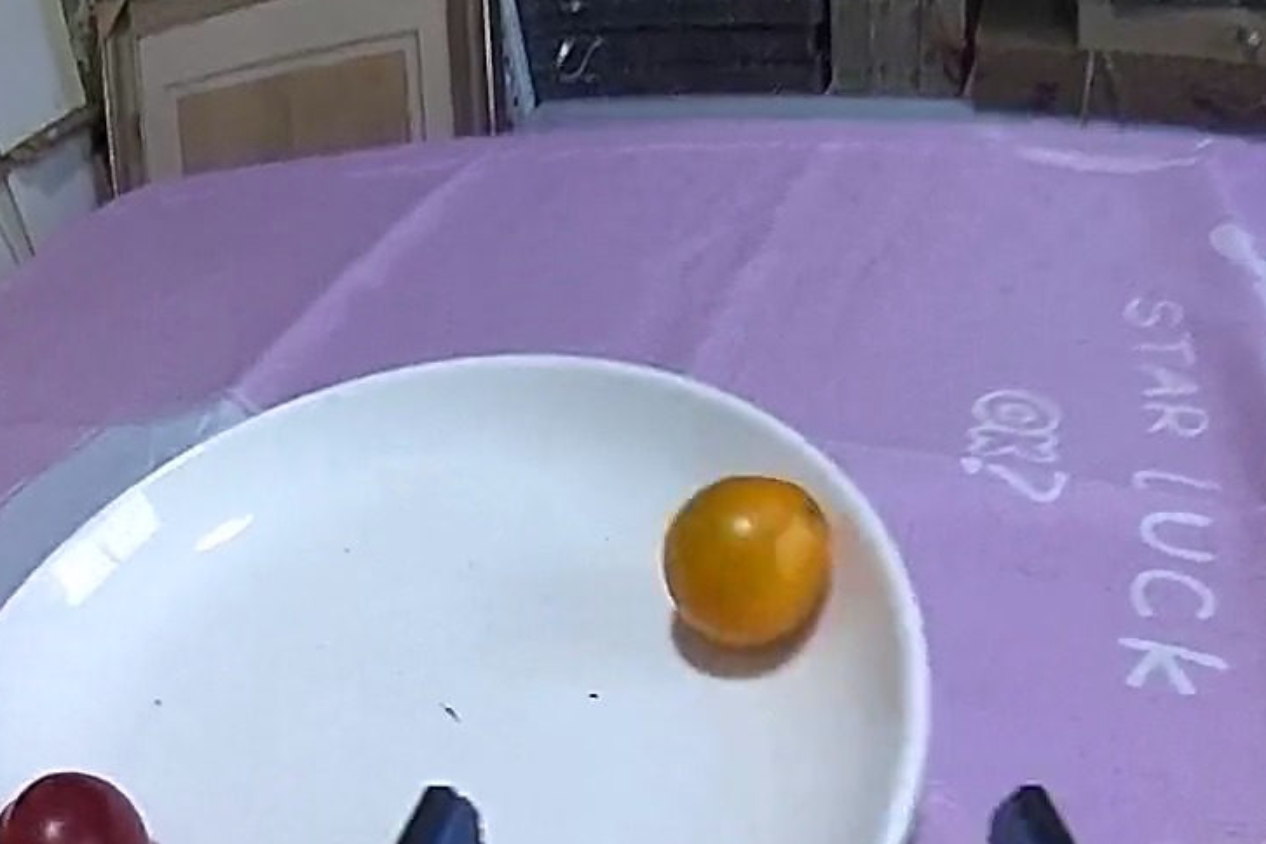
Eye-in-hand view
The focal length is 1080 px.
Prompt: Say the white oval ceramic plate at (384, 588) is blown leftward. Does it drift toward the middle or the edge of the image?
Response: the edge

Prompt: Suppose the lens faces north horizontally: is the white oval ceramic plate at (384, 588) more to the east or west of the image centre?
Response: west

